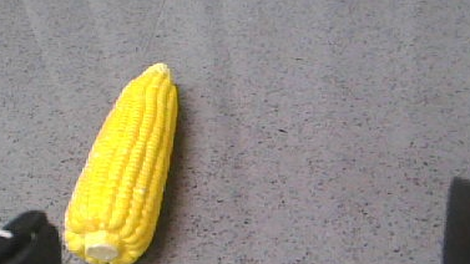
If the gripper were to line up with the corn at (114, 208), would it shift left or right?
left
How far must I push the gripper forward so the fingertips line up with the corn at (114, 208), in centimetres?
18.6
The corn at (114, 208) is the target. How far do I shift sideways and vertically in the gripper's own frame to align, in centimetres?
7.4 to the left, 10.7 down
